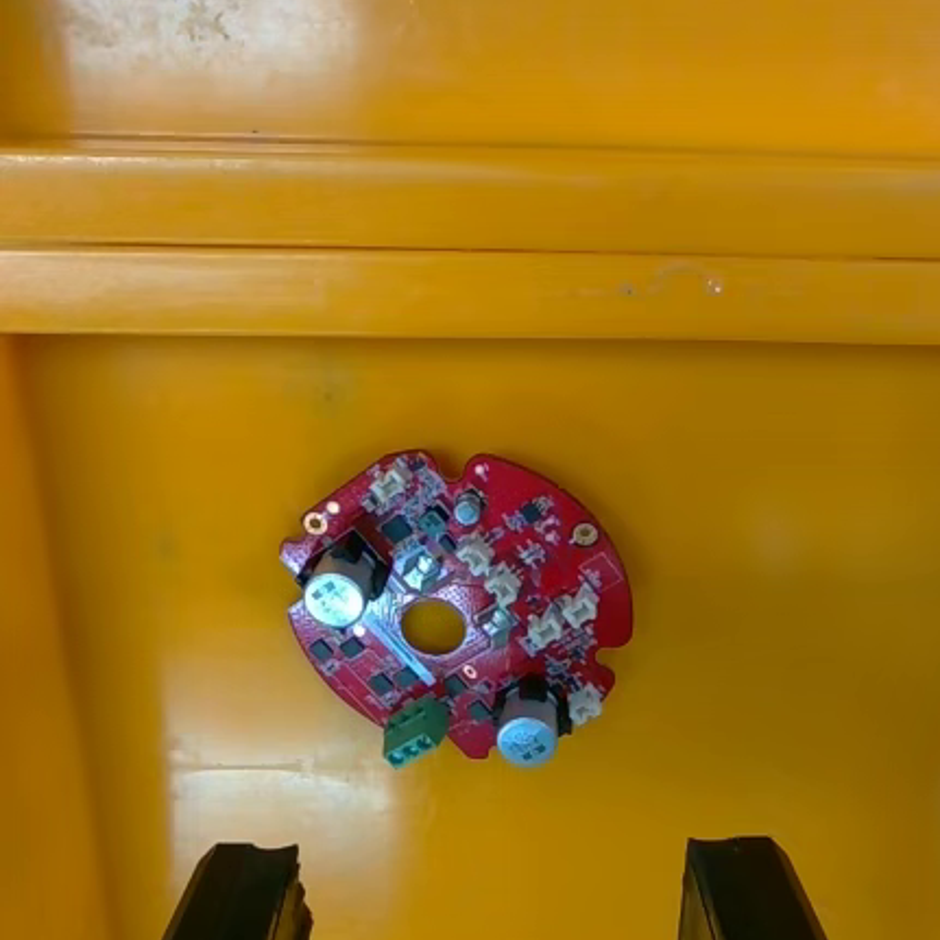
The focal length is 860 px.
Q: Distance of the circuit board seen at (524, 572) from the lens?
A: Close to 0.221 meters.
Q: Quick question, how long is the green connector seen at (415, 729)?
A: Maybe 0.021 meters.
Q: what's the real distance the green connector seen at (415, 729) to the circuit board seen at (524, 572)
A: Estimated: 0.053 meters.
